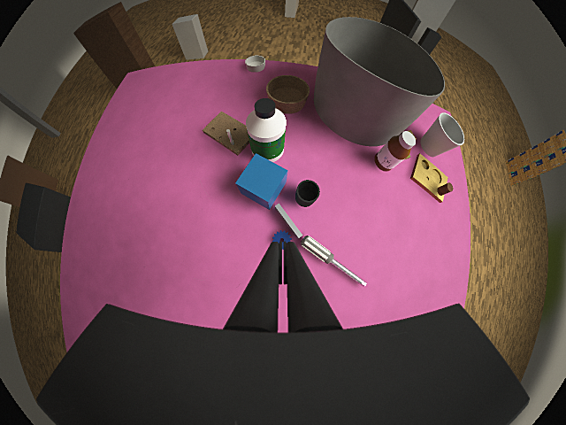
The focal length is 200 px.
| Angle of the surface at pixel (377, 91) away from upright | 0 deg |
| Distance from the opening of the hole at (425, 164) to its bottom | 1 centimeter |
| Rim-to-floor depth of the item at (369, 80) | 18 centimeters |
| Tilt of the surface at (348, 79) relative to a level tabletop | 90 deg |
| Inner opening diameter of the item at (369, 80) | 23 centimeters |
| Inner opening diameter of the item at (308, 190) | 3 centimeters |
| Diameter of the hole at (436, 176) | 4 centimeters |
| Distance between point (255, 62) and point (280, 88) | 13 centimeters |
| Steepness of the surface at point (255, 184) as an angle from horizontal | 0 deg |
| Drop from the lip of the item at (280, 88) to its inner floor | 3 centimeters |
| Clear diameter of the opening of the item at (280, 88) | 8 centimeters |
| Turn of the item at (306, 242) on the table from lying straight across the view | 37 deg |
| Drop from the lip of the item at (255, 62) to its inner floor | 2 centimeters |
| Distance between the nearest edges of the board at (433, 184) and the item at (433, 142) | 2 centimeters |
